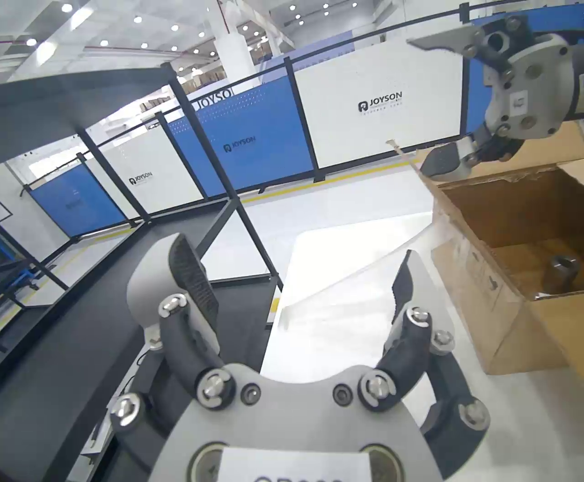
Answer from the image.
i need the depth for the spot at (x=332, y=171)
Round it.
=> Somewhere near 240 cm.
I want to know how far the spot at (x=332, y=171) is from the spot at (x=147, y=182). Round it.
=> They're about 219 cm apart.
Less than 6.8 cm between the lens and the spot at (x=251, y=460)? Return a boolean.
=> True
